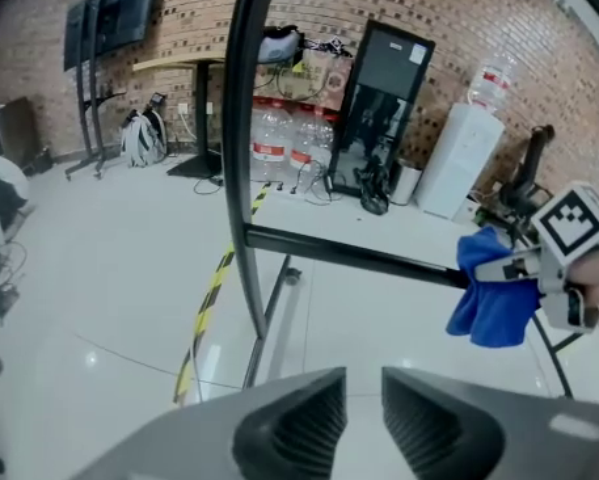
Work out how far pixel column 203, row 295 is from the camera's viewpoint. Give it in cm.
Approximately 62 centimetres
Which is nearer in depth, pixel column 426, row 189 or pixel column 237, row 129?
Pixel column 237, row 129
Camera distance of pixel column 480, row 138? Give it in cm.
Approximately 88 centimetres
Please tell me the depth of pixel column 227, row 256 as seen from the camera. Give it in cm.
Approximately 77 centimetres
Report the depth value at pixel column 252, row 369. Give it in cm.
Approximately 38 centimetres
